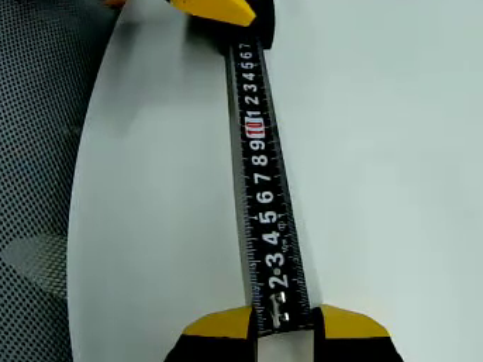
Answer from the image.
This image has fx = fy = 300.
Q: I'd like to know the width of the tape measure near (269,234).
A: 2.2 cm.
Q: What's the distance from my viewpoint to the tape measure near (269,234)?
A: 12.1 cm.
